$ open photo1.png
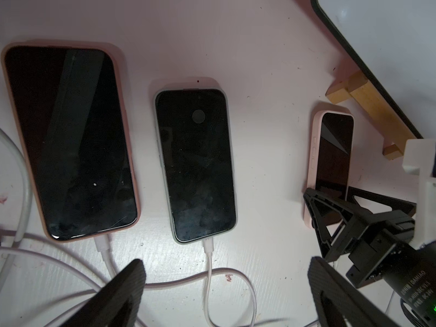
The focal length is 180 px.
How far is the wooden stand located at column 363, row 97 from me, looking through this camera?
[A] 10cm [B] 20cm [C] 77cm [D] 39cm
B

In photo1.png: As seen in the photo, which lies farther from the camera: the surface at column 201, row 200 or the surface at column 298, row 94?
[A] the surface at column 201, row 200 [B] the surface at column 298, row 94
B

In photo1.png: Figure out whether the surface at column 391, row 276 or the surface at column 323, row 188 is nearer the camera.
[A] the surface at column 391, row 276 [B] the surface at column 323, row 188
A

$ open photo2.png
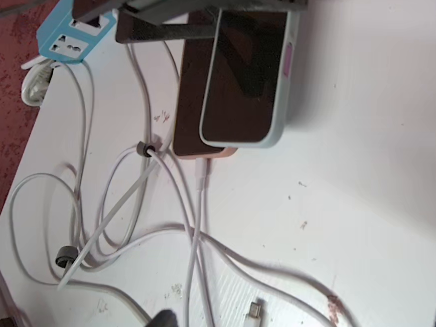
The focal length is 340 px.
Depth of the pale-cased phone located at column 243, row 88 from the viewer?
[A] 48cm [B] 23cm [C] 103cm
B

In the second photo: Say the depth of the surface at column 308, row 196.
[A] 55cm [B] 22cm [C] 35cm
B

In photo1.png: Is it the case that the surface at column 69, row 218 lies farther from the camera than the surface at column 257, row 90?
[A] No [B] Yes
A

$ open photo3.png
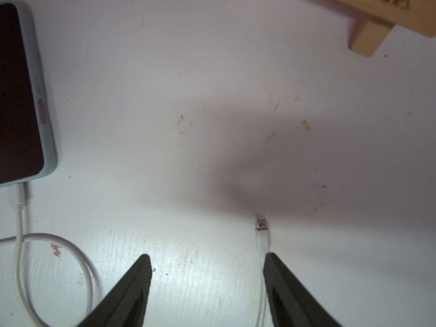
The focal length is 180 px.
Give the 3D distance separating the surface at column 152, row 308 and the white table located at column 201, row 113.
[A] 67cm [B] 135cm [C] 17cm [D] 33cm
C

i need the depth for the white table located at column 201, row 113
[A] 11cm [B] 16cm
B

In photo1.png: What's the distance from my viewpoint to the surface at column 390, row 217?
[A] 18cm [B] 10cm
A

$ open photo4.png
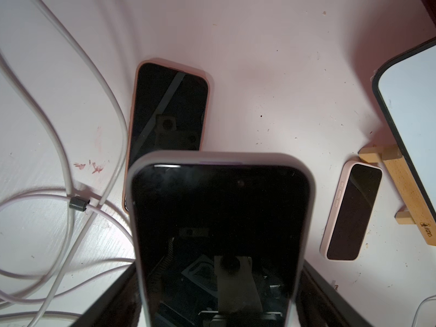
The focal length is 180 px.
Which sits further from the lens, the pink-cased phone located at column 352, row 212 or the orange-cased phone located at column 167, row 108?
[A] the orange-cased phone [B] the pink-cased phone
B

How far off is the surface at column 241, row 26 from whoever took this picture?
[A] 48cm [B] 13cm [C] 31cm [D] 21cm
D

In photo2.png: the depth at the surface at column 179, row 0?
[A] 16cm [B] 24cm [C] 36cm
A

